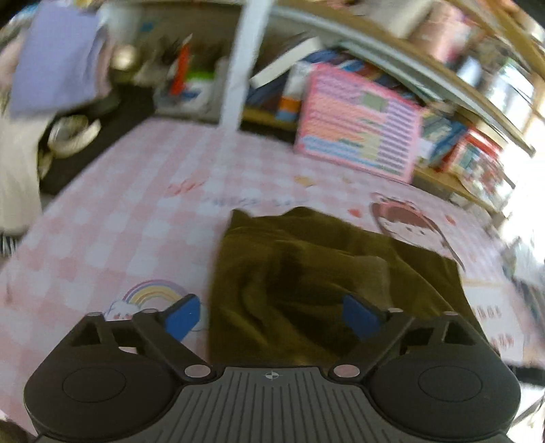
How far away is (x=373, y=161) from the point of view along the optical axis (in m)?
0.541

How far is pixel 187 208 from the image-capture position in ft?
1.008

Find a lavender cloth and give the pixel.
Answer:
(55, 57)

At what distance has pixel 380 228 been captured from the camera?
0.392 m

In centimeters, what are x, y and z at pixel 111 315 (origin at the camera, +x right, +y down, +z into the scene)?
(-14.1, 7.0, 18.2)

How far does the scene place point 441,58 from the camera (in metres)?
0.375

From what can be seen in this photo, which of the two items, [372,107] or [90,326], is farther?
[372,107]

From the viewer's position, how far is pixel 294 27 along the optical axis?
1.803 ft

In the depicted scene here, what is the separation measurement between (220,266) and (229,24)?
74.8 centimetres

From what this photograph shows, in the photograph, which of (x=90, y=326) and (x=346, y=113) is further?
(x=346, y=113)

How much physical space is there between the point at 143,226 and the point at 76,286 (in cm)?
10.7

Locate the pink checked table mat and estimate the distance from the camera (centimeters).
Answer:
[119, 211], 26.9 centimeters

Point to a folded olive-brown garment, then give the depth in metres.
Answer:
(306, 258), 0.217 metres

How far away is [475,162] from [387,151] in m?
0.389

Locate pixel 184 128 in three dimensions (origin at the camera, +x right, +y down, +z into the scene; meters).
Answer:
(-0.187, -0.226, 0.481)

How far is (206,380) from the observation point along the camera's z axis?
55mm

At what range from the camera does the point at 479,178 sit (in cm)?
60.9

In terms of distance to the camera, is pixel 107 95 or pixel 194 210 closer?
pixel 194 210

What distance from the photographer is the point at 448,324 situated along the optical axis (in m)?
0.074

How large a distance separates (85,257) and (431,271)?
0.430 meters
